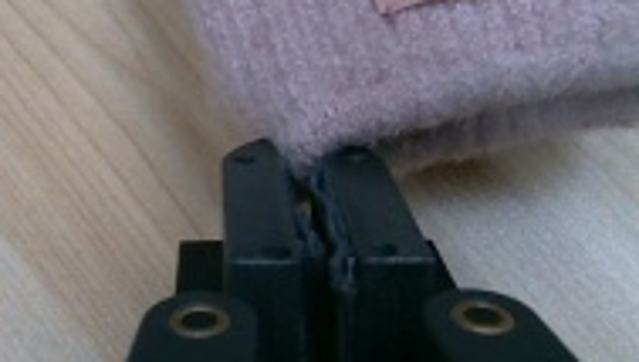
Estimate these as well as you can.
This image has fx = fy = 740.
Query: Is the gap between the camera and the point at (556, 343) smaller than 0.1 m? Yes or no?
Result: yes
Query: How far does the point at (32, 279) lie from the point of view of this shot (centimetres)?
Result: 12.3 cm
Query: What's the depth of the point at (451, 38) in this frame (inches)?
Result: 4.2 in
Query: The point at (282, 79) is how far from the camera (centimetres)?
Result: 9.1 cm
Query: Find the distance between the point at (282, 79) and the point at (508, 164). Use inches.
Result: 2.6 in
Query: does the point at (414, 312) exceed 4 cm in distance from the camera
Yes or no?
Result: yes
